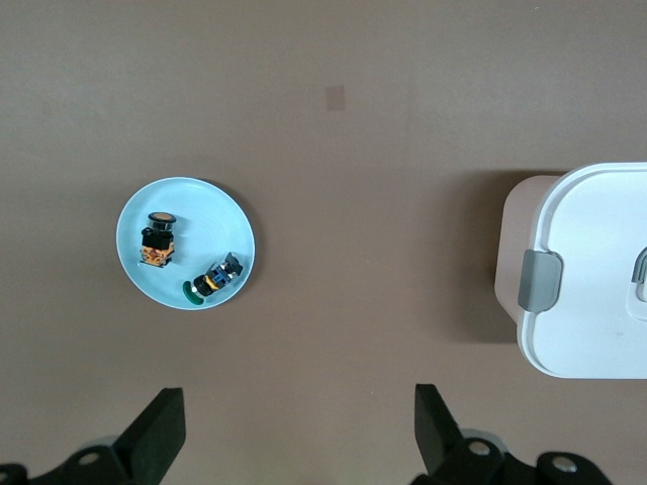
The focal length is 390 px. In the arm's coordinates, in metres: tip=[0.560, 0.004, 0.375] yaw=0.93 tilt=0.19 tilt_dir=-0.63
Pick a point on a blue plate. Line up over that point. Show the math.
Blue plate: pixel (212, 227)
Where the gripper would land: (318, 215)
Gap right in the picture: about -0.144 m
Gap up in the picture: about -0.013 m
Picture right, in the arm's axes = (cos(yaw), sin(yaw)) = (cos(0.93), sin(0.93)) = (0.598, 0.802)
Picture up, in the arm's axes = (-sin(yaw), cos(yaw)) = (-0.802, 0.598)
Move = gap right * picture right + gap up * picture up = -0.144 * (0.598, 0.802) + (-0.013) * (-0.802, 0.598) = (-0.076, -0.123) m
Target = tip + move = (0.560, 0.004) + (-0.076, -0.123) = (0.484, -0.119) m
Length of the move = sqrt((-0.076)^2 + (-0.123)^2) = 0.145 m
Lined up to begin with (within 0.02 m)? 0.145 >= 0.02, so no
